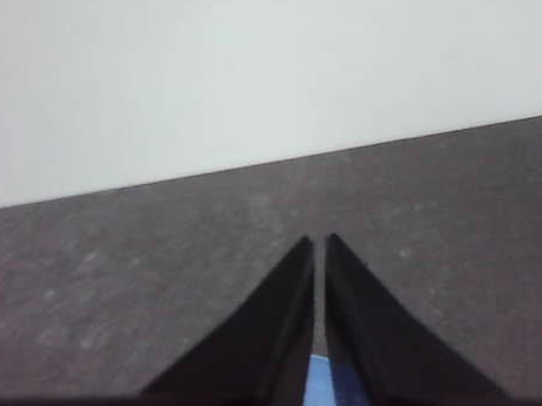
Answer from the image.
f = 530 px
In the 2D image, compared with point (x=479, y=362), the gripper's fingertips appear higher.
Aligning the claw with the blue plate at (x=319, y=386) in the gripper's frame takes 0.2 centimeters right and 24.8 centimeters down.
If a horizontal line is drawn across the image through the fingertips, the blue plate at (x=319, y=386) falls below it.
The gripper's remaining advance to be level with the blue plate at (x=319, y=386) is 19.2 centimeters.
